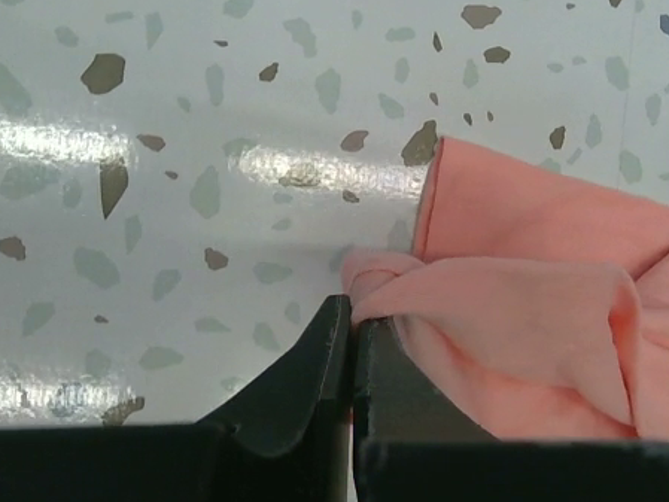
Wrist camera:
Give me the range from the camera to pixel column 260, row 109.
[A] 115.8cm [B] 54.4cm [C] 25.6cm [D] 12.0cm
C
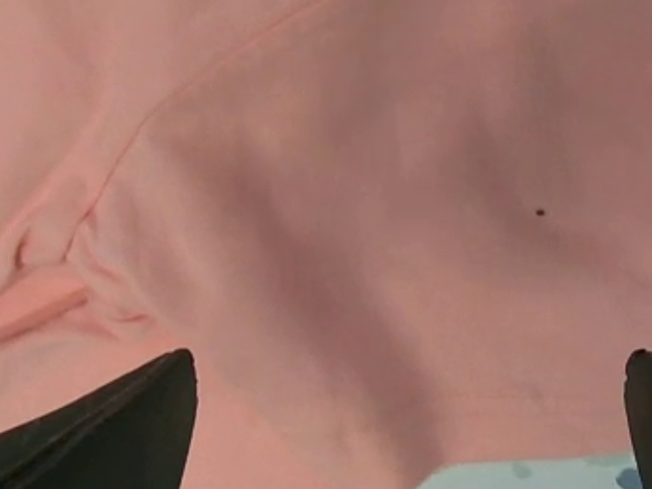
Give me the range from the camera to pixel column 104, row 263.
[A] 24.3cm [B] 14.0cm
A
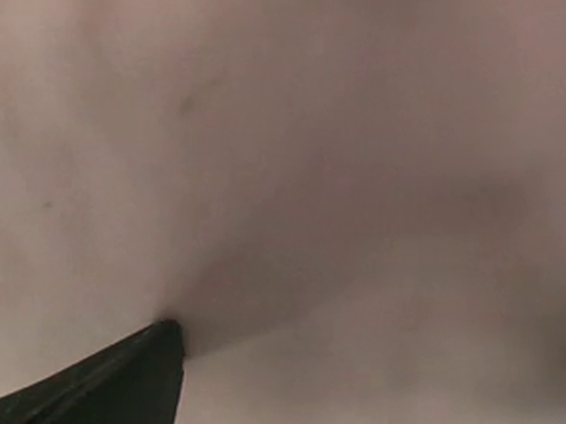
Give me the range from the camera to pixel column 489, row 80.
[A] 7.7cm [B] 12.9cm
B
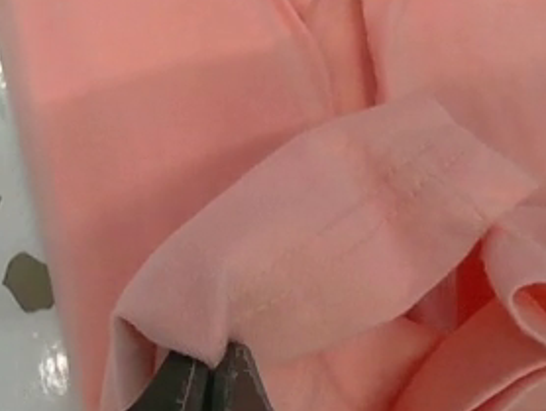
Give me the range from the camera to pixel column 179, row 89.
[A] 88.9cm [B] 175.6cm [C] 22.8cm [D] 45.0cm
C
